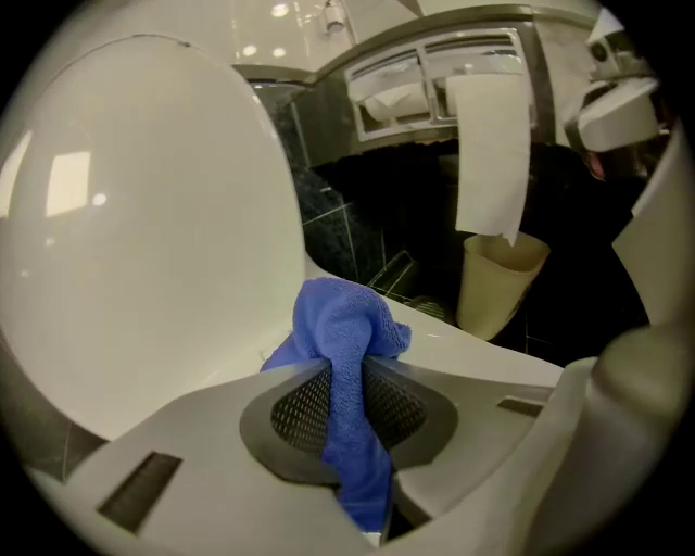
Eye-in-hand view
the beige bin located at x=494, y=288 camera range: 329 millimetres
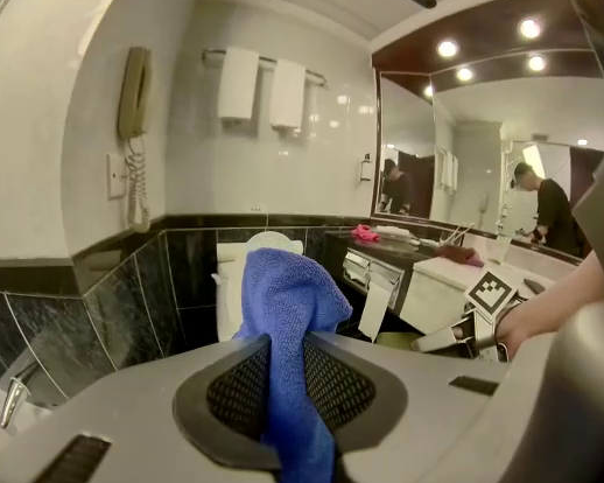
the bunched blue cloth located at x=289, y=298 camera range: 96 millimetres
